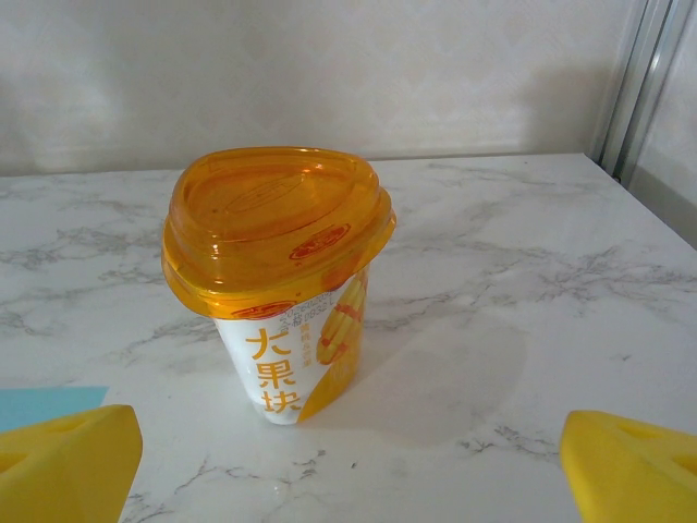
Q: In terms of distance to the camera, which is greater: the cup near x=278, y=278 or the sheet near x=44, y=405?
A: the sheet
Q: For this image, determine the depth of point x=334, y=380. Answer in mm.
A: ~211 mm
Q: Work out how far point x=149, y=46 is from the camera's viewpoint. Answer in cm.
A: ~42.4 cm
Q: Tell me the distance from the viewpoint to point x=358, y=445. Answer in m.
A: ~0.201 m
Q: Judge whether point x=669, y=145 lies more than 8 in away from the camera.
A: yes
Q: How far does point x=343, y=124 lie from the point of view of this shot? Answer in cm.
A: ~47.0 cm
